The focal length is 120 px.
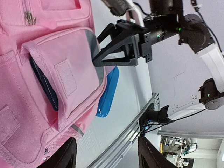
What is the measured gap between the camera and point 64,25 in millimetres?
147

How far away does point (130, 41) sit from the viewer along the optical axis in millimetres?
181

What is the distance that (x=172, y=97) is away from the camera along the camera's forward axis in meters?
0.67

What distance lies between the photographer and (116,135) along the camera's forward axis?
40.7 cm

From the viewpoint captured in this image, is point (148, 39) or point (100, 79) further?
point (100, 79)

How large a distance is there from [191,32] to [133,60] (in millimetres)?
137

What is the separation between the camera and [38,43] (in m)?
0.11

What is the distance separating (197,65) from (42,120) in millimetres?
710

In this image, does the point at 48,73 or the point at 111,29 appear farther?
the point at 111,29

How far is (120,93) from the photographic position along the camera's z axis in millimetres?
439

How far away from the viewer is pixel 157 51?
0.65 meters

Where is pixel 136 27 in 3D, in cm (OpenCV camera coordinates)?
(4.8, -9.5, 18.8)

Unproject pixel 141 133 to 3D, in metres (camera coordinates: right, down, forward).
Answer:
(0.165, 0.259, 0.550)

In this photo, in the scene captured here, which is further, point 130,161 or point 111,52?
point 130,161

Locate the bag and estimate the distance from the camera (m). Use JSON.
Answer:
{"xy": [21, 105], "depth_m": 0.105}

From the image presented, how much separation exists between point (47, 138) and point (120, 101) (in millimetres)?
325

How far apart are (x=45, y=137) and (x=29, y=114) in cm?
4.1

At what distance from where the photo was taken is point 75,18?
0.16m
